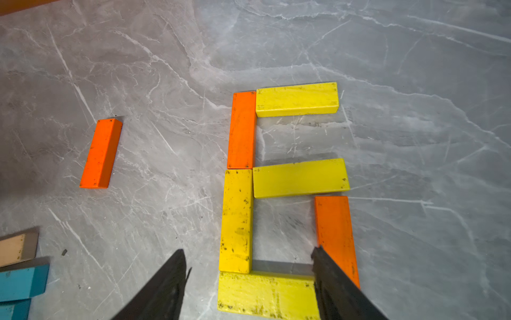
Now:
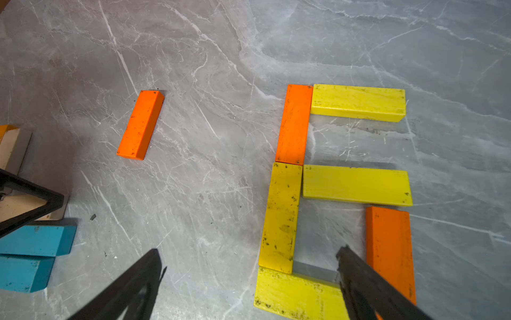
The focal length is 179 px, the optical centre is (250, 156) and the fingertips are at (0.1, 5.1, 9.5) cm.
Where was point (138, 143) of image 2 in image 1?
[99, 172]
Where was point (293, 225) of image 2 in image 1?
[247, 226]
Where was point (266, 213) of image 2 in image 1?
[222, 220]
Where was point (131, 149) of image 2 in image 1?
[92, 180]
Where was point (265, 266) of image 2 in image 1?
[225, 270]
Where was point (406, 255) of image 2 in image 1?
[347, 236]
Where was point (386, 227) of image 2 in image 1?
[328, 213]
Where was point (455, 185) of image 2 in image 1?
[389, 163]
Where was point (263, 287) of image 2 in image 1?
[224, 290]
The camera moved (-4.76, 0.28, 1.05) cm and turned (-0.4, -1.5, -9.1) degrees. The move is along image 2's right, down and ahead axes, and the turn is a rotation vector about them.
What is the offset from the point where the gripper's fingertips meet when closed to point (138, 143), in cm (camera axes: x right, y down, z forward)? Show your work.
Match in image 1: (99, 172)
Lens distortion: small
Corrected for the turn = (99, 172) rotated by (0.4, 1.5, 9.1) degrees = (106, 147)
Parallax in x = 106 - 138 = -32 px
Pixels from centre = 106 - 250 = -144 px
Depth = (focal length * move right - pixels from centre * move ahead) / parallax = (179 * (-4.76) - (-144) * 1.05) / (-32) = (-852.04 - (-151.2)) / (-32) = -700.84 / (-32) = 21.9 cm
Right of the camera = (x - centre x) * depth / focal length = (138 - 250) * 21.9 / 179 = -13.7 cm
Down from the camera = (y - centre y) * depth / focal length = (143 - 156) * 21.9 / 179 = -1.6 cm
From the fingertips = (right, down, depth) - fingertips = (-13.7, -1.6, 21.9) - (0.1, 5.1, 9.5) = (-13.8, -6.7, 12.4) cm
Between the fingers? no
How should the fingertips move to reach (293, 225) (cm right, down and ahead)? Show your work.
Match in image 1: (247, 226)
Lens distortion: small
Corrected for the turn = (247, 226) rotated by (0.4, 1.5, 9.1) degrees = (241, 224)
Parallax in x = 241 - 293 = -52 px
Pixels from centre = 241 - 250 = -9 px
Depth = (focal length * move right - pixels from centre * move ahead) / parallax = (179 * (-4.76) - (-9) * 1.05) / (-52) = (-852.04 - (-9.45)) / (-52) = -842.59 / (-52) = 16.2 cm
Right of the camera ~ 4.0 cm
Down from the camera ~ 5.8 cm
From the fingertips = (right, down, depth) - fingertips = (4.0, 5.8, 16.2) - (0.1, 5.1, 9.5) = (3.9, 0.7, 6.7) cm
Between the fingers? no
